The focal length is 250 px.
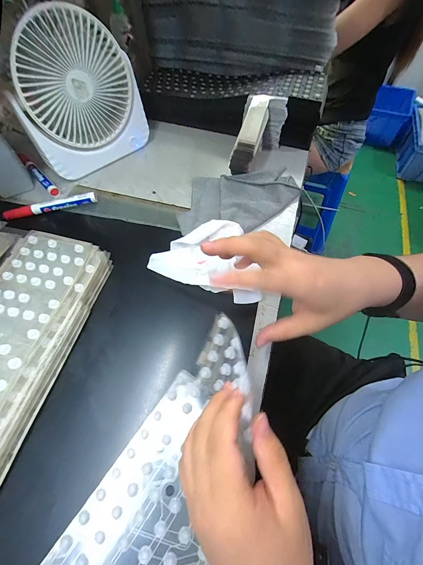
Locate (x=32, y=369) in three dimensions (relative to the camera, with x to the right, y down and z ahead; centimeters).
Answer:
(-18.4, 8.9, 25.8)

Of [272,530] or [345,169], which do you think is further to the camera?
[345,169]

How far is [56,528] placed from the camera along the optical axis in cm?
21.4

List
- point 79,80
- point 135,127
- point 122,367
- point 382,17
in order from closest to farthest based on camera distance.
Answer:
point 122,367 → point 79,80 → point 135,127 → point 382,17

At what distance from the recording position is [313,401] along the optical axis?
1.399 ft

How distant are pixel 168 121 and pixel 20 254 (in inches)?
16.65

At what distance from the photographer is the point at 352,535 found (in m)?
0.273

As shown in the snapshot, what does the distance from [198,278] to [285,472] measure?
0.215 metres

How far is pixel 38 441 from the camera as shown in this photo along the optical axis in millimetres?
249

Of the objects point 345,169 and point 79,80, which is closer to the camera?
point 79,80

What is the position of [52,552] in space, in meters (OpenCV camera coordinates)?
(-0.131, 0.222, 0.206)

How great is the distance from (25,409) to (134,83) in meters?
0.495

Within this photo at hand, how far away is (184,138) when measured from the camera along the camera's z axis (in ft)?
1.735

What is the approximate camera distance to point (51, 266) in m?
0.321

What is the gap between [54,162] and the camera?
1.376 feet

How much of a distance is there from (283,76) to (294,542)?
64.4 cm

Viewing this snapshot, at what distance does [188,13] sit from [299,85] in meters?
0.309

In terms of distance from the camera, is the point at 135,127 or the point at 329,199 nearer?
the point at 135,127

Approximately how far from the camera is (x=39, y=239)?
341mm

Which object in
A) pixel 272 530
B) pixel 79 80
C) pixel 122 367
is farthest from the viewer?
pixel 79 80

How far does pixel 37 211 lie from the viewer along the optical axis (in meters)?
0.406

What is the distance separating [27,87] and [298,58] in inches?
20.79

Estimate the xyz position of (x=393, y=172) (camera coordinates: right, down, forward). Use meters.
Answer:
(1.476, -0.891, 2.042)
